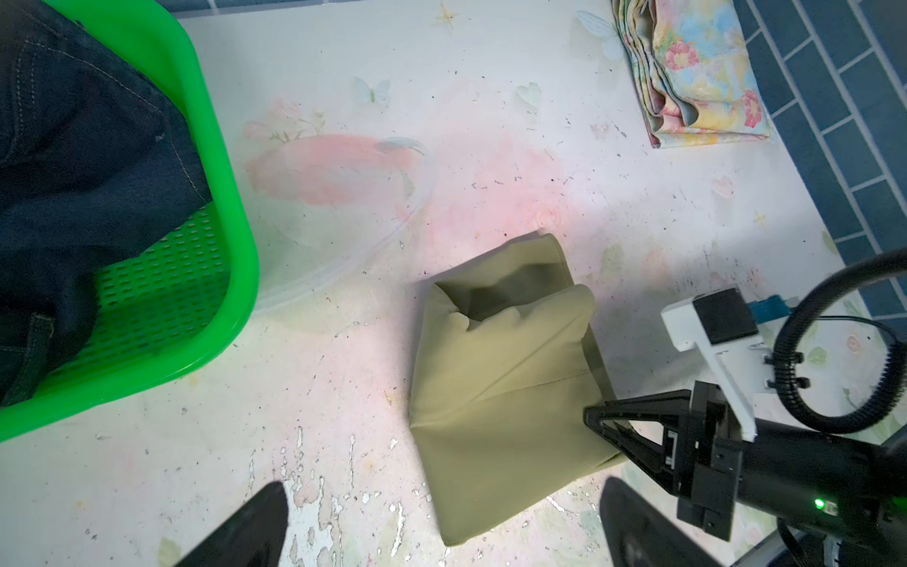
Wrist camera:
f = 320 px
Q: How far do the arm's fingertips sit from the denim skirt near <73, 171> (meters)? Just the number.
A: 0.333
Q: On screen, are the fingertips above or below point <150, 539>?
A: above
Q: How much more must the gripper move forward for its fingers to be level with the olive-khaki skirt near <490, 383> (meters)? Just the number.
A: 0.179
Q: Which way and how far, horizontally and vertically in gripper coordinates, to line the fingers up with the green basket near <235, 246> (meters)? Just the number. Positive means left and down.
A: (+0.134, -0.027)
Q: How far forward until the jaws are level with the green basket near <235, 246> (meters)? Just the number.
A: 0.143
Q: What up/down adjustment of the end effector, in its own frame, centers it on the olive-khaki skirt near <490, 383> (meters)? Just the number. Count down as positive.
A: +0.112
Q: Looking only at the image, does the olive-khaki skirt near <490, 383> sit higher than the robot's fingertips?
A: yes
